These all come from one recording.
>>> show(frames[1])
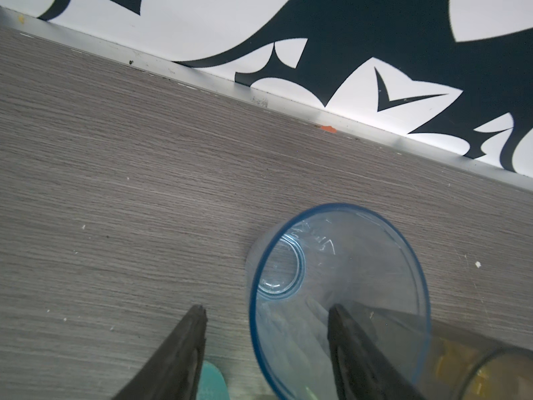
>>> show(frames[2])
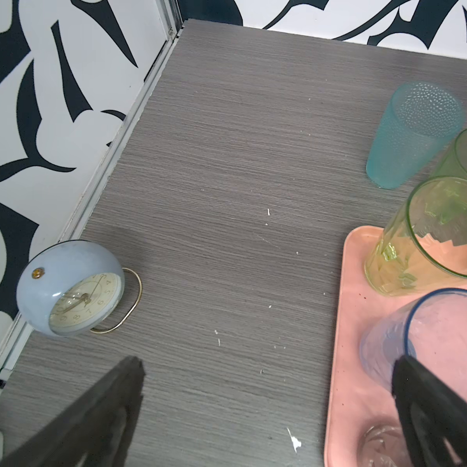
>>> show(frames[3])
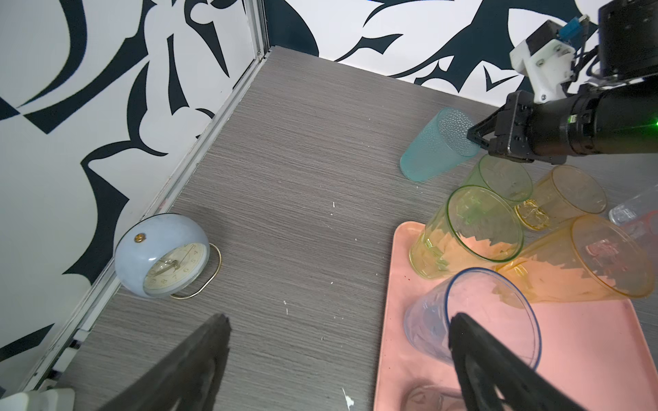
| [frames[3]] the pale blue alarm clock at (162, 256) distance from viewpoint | 24.4 centimetres. |
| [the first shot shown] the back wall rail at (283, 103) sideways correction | Right by 2.7 centimetres. |
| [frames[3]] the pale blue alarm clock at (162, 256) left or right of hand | Left. |
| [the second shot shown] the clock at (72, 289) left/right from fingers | Left by 18.0 centimetres. |
